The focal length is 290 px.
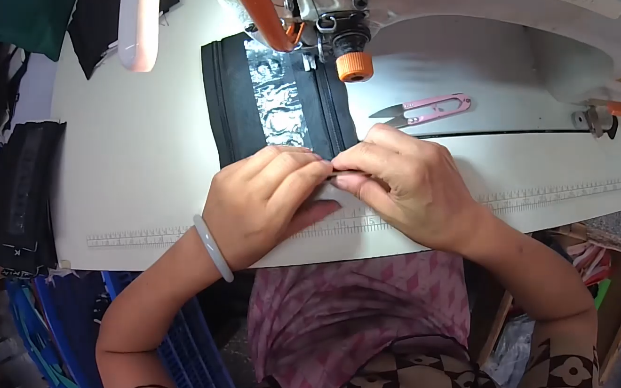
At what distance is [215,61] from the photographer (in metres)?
0.28

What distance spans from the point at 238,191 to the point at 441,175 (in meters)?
0.15

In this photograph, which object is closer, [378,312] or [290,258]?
[290,258]

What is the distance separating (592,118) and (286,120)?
0.39 m

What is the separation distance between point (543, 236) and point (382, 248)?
58.6cm

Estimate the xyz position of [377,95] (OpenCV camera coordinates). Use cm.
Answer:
(6.5, -9.7, 26.8)

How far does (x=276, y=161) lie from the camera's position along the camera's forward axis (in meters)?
0.22

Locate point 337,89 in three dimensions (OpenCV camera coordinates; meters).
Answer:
(0.025, -0.103, 0.272)

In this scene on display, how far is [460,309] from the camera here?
1.474 ft

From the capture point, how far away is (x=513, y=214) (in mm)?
254

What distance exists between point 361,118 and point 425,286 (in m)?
0.31

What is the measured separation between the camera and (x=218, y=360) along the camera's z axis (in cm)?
72.9

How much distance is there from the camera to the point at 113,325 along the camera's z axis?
0.776ft

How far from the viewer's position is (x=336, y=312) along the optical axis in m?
0.41

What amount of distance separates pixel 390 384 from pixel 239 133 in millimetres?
294

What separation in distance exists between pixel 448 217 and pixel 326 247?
0.410 feet

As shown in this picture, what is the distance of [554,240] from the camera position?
1.677 ft

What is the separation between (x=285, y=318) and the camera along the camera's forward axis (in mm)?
430

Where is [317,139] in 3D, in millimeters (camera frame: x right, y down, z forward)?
(6, -51, 269)
